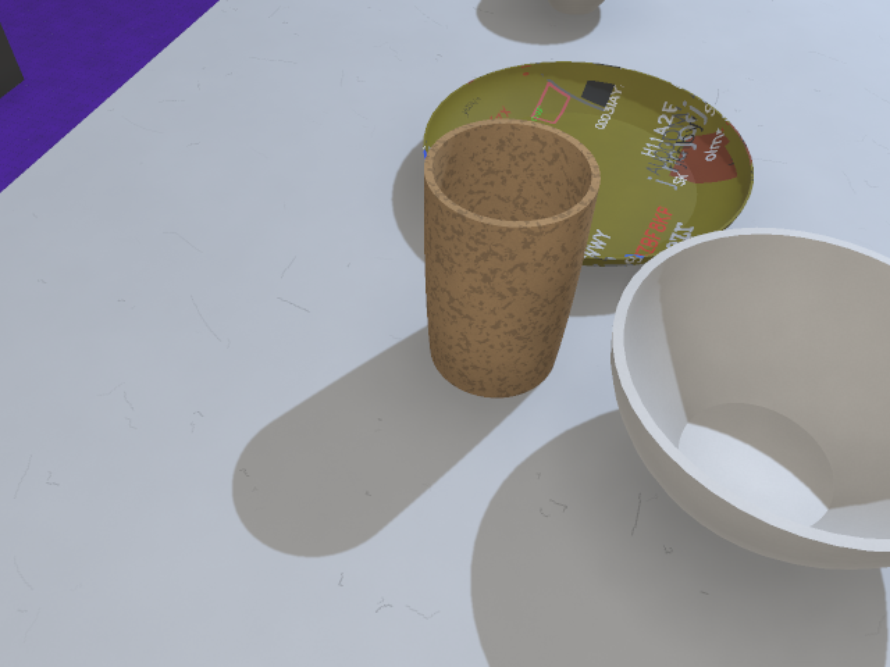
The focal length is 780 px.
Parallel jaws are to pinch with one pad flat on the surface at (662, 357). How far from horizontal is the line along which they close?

Roughly 33°

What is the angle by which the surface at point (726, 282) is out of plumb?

Roughly 22°

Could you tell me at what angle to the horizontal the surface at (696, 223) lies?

Roughly 26°

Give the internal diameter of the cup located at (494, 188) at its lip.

Roughly 5 centimeters

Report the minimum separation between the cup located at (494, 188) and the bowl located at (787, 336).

Roughly 2 centimeters

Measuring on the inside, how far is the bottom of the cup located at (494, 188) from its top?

Roughly 9 centimeters

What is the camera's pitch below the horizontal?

Roughly 49°

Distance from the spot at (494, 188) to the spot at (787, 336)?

Roughly 13 centimeters

